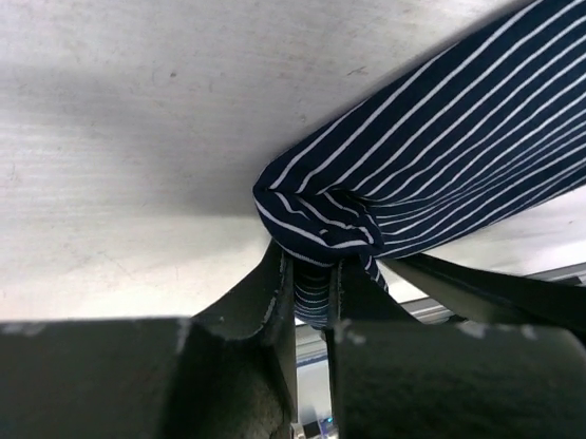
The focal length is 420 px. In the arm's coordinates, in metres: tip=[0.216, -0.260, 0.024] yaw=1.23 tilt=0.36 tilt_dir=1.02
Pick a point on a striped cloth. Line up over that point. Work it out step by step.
Striped cloth: at (550, 101)
Going straight down, the gripper lands at: (310, 209)
Gap right in the image ≈ 0.077 m
Gap up in the image ≈ 0.043 m
Image right, in the arm's axes = (cos(yaw), sin(yaw)) = (cos(1.23), sin(1.23)) = (0.334, 0.942)
Image up, in the arm's axes = (-sin(yaw), cos(yaw)) = (-0.942, 0.334)
Move = gap right × image right + gap up × image up = 0.077 × (0.334, 0.942) + 0.043 × (-0.942, 0.334) = (-0.015, 0.087) m
New position = tip + move = (0.216, -0.260) + (-0.015, 0.087) = (0.201, -0.173) m
Length of the move = √((-0.015)² + 0.087²) = 0.088 m
Lined up to begin with (within 0.02 m)? 0.088 ≥ 0.02, so no
